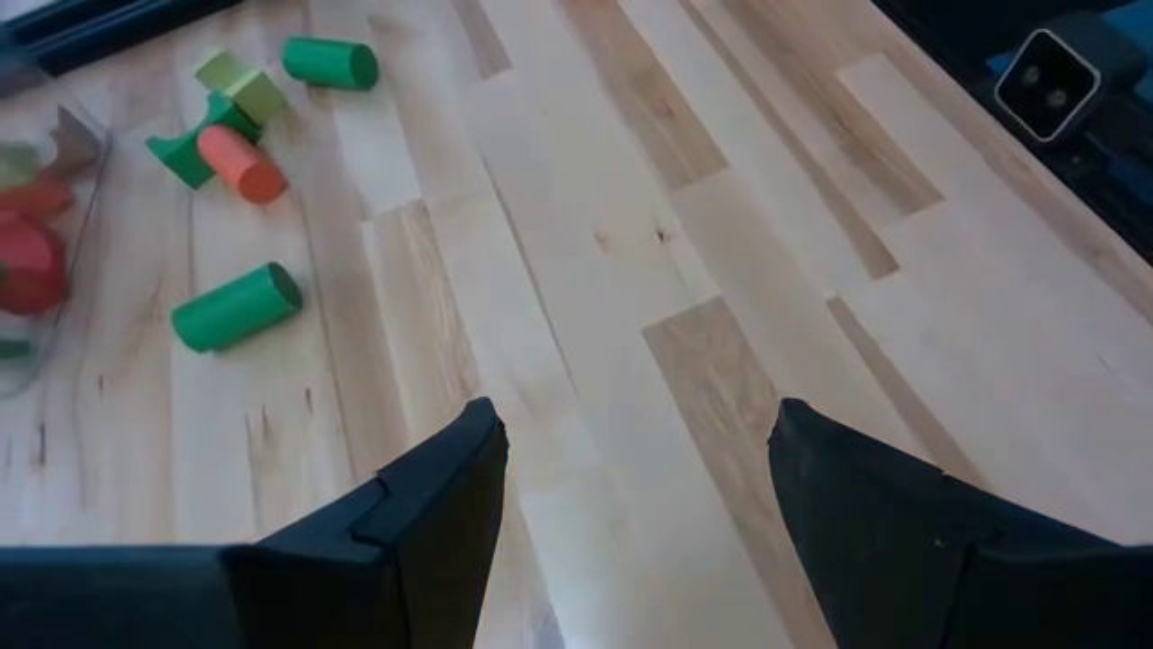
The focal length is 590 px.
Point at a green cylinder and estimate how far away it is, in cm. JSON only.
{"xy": [258, 300], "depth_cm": 32.5}
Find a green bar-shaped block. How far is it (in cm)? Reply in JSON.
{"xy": [173, 150], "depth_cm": 38.4}
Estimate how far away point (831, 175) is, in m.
0.324
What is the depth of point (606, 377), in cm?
29.5
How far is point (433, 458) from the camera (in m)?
0.080
